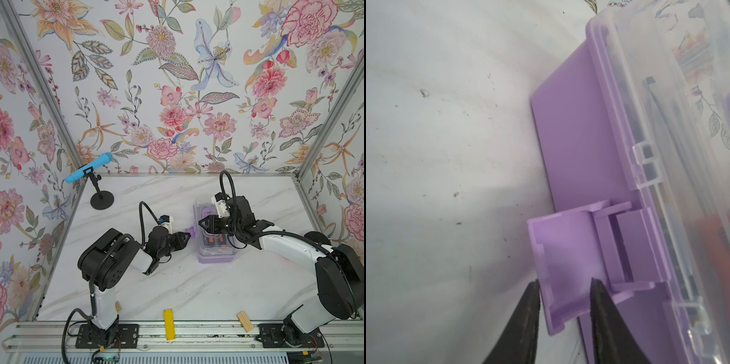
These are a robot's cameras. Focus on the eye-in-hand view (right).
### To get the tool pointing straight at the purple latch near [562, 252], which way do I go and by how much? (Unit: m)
0.001 m left; 0.011 m up

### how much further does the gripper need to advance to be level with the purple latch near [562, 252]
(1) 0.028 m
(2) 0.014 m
(2) 0.014 m

